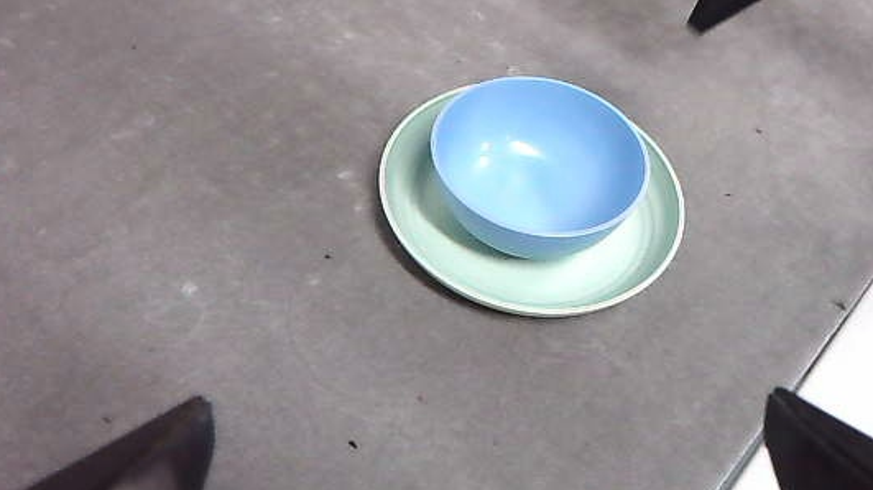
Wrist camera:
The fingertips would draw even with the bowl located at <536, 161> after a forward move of 39.8 cm.
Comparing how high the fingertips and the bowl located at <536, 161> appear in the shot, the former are lower.
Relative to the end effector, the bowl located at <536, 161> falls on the right.
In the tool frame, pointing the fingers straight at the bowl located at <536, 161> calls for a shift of 3.0 cm to the right and 6.3 cm down.
